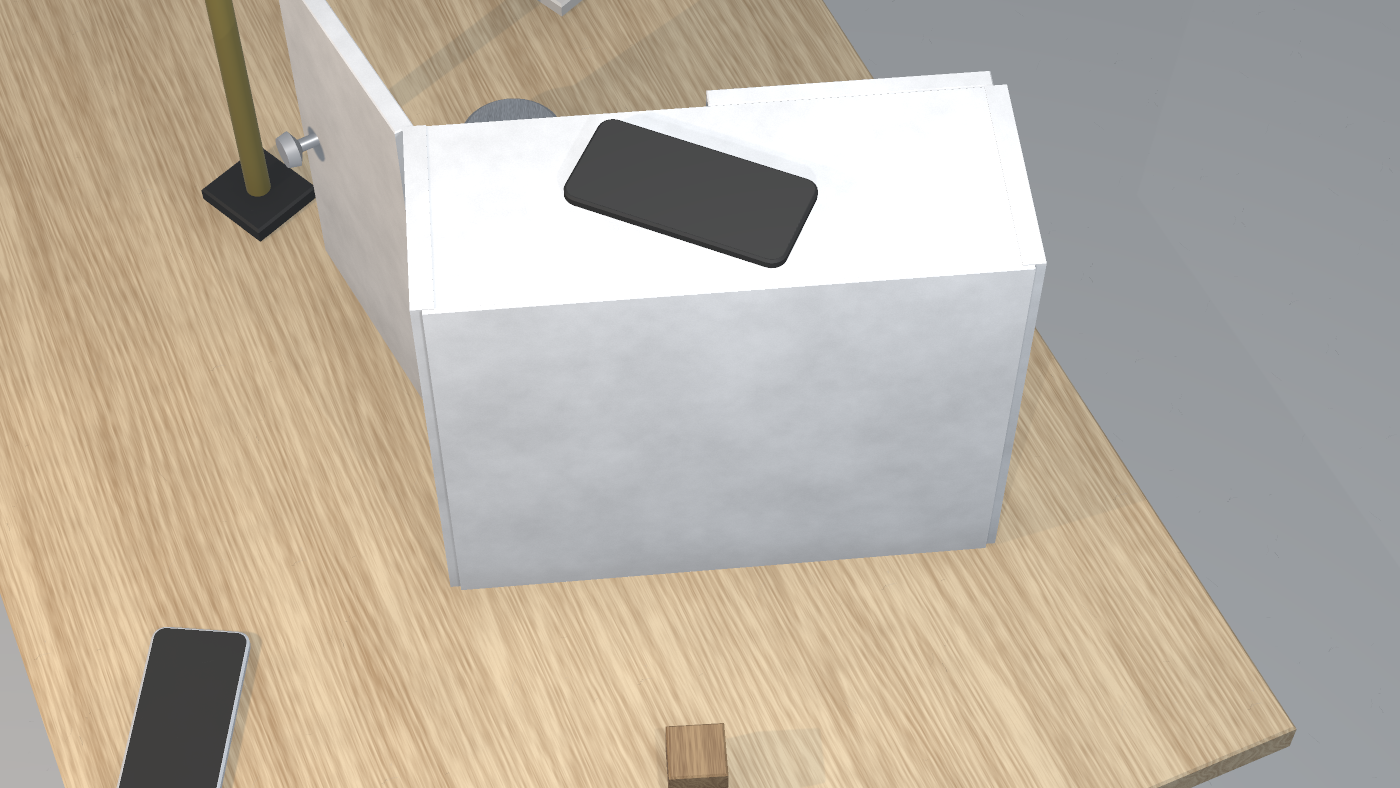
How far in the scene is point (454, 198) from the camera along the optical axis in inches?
64.71

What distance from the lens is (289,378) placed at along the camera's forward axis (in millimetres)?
1972

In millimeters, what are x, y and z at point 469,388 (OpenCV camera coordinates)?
(-150, -4, 1658)

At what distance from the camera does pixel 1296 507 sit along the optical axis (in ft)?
8.76

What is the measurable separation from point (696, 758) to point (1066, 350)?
116.2 centimetres

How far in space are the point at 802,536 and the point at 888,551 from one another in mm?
72

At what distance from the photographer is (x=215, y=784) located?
5.780ft

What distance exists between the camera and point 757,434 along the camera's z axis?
5.688 feet

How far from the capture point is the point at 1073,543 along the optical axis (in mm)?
1887

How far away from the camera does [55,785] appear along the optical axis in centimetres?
247.9

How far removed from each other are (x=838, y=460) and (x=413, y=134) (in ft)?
1.22

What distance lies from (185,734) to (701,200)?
0.53 metres

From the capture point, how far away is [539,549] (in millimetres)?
1827

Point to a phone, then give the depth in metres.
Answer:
[691, 193], 1.636 metres

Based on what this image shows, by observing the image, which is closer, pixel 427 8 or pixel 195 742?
pixel 195 742

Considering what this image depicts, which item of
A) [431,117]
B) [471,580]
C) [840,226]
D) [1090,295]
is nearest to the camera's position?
[840,226]

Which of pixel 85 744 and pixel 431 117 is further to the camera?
pixel 431 117

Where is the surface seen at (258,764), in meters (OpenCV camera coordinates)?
(-0.309, 0.259, 1.780)
